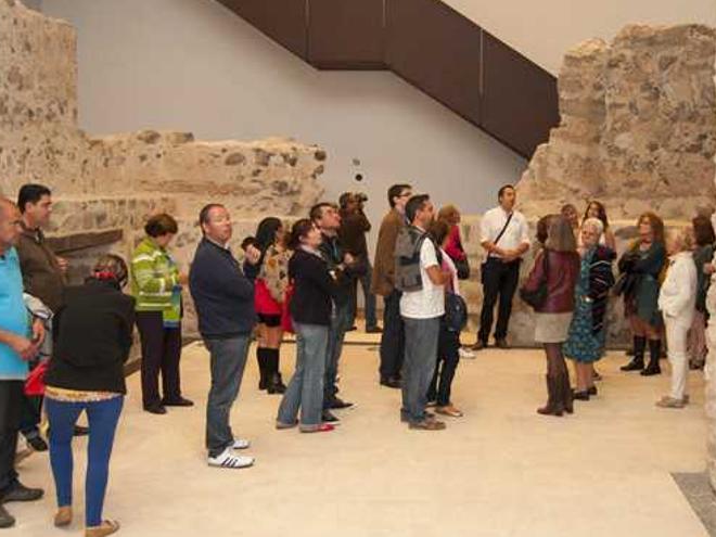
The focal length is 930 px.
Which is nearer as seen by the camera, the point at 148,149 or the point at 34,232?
the point at 34,232

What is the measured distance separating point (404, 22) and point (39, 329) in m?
8.12

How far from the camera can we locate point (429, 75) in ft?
38.8

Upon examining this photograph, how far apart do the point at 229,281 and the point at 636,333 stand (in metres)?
4.37

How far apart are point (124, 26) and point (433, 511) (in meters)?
9.91

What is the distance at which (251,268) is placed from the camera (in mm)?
6925

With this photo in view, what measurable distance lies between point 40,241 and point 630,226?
5630 mm

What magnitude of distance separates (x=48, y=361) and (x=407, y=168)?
835 cm

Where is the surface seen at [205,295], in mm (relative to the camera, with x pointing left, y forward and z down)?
(875, 5364, 156)

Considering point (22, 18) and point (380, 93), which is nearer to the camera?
point (22, 18)

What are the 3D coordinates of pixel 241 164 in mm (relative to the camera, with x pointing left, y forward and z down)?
(1270, 10161, -1135)

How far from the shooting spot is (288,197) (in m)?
10.2

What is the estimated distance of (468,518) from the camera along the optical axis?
4644mm

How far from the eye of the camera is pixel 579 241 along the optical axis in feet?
24.3

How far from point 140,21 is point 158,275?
23.8 ft

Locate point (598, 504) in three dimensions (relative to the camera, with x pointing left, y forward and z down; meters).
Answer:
(-1.25, 4.81, 1.23)

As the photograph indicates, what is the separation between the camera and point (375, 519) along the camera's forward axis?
463 centimetres

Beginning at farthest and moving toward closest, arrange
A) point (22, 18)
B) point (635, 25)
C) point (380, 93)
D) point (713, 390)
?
point (380, 93) → point (635, 25) → point (22, 18) → point (713, 390)

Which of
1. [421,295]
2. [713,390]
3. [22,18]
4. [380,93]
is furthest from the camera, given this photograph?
[380,93]

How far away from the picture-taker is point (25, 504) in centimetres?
483

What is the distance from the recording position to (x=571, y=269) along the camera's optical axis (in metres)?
6.53

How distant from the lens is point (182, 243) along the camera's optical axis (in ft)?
31.5

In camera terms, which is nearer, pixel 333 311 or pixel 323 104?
pixel 333 311
